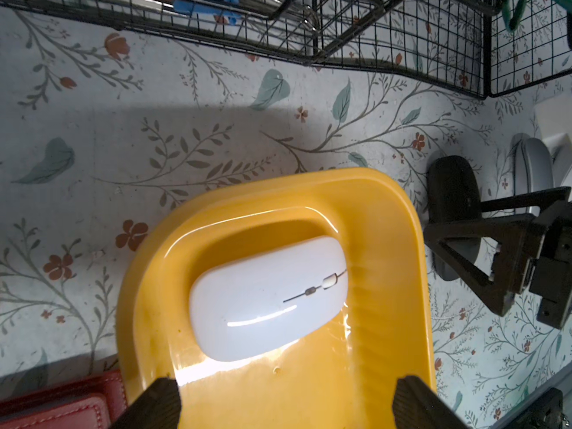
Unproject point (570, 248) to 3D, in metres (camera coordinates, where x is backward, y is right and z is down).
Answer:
(-0.180, 0.174, 0.020)

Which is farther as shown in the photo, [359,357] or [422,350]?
[359,357]

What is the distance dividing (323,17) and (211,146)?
0.112 m

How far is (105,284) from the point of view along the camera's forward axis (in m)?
0.152

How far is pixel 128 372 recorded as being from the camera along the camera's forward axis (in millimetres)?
101

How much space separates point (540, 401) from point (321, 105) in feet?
1.547

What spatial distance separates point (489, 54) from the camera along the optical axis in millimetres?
301

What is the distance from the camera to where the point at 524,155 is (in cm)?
33.1

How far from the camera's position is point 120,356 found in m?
0.100

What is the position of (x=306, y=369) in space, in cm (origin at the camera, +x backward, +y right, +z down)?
(-20.9, 1.5, 10.6)

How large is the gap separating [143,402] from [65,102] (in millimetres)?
138

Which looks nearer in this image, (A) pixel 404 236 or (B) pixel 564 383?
(A) pixel 404 236

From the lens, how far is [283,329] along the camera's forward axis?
0.174 metres

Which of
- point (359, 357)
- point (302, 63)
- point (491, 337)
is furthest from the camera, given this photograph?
point (491, 337)

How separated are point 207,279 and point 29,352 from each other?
8.9cm

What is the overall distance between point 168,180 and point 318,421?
0.194 metres

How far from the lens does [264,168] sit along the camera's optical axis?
19.5cm

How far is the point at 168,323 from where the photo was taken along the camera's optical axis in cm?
16.4

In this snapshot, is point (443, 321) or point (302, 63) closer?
point (302, 63)

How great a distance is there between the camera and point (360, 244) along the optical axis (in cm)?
20.7

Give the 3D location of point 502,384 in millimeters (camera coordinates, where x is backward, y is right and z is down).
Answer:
(-347, 260, 192)

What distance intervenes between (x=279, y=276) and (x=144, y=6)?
0.505ft

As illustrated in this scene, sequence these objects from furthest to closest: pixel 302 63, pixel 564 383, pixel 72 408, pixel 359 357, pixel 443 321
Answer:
pixel 564 383 → pixel 443 321 → pixel 359 357 → pixel 302 63 → pixel 72 408
